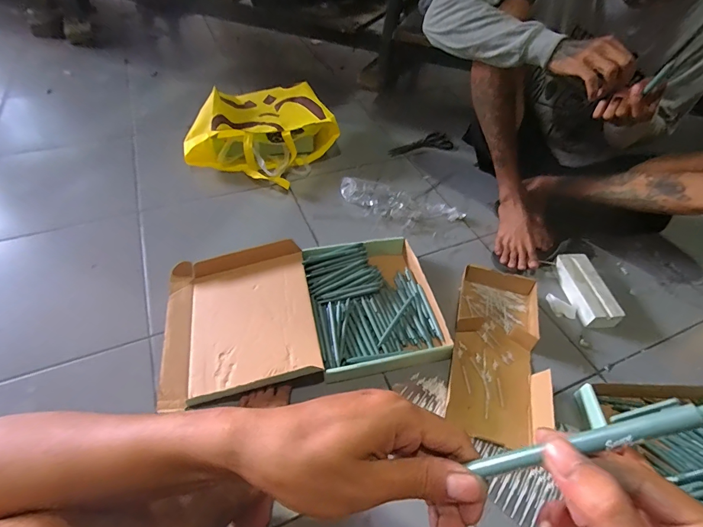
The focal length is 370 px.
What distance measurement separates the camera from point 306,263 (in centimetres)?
83.5

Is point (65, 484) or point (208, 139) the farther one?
point (208, 139)

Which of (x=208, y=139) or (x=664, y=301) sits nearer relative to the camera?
(x=664, y=301)

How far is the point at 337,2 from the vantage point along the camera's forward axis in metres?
1.59

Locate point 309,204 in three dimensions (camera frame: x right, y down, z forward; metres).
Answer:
(-0.117, -0.166, 1.054)

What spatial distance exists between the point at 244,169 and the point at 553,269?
0.91 metres

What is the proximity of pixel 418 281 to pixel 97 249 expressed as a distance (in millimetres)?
760

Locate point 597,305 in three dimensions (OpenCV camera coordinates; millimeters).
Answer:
(531, 90, 808)

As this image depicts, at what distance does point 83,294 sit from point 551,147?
3.864 feet

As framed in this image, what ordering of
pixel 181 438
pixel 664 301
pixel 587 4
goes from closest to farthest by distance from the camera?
1. pixel 181 438
2. pixel 587 4
3. pixel 664 301

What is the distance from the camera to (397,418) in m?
0.21

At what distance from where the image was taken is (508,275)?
85.1cm

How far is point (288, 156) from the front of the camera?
1102 mm

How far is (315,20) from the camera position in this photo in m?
1.55

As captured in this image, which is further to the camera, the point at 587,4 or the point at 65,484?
the point at 587,4

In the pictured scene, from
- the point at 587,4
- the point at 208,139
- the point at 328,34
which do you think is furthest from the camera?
the point at 328,34

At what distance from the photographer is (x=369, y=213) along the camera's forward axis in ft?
3.34

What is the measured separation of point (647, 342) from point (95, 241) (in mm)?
1278

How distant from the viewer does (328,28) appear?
159.4 cm

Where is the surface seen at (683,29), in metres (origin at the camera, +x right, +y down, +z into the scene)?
(0.632, -0.446, 0.714)

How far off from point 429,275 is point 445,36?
51.1 cm

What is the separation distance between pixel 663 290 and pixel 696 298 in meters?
0.07

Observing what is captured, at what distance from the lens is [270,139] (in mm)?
1136
